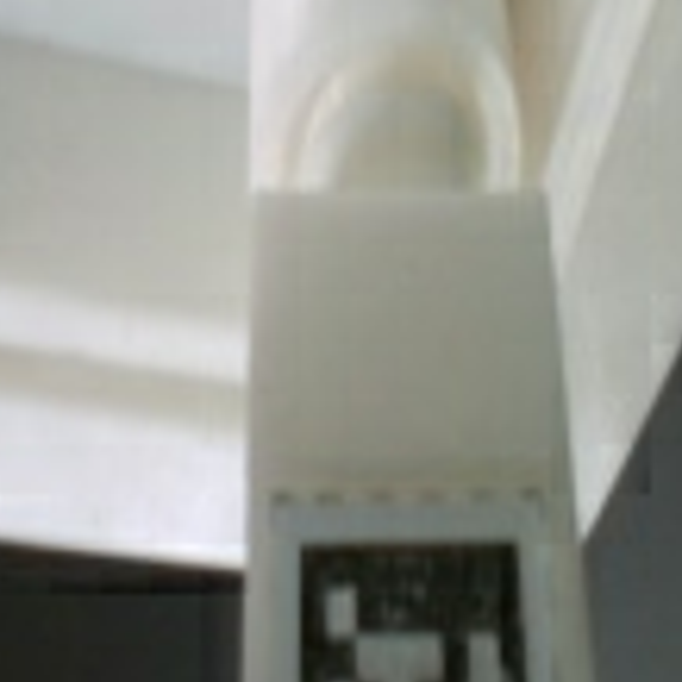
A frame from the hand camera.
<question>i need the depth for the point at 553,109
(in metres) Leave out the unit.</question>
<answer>0.120</answer>
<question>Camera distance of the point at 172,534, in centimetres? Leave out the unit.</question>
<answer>14.6</answer>
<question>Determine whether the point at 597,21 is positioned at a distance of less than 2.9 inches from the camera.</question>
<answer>No.</answer>
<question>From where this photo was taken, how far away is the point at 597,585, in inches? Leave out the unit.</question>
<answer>8.7</answer>
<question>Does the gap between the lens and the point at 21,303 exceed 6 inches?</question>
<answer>No.</answer>
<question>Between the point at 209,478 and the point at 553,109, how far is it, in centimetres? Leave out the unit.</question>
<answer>5.7</answer>
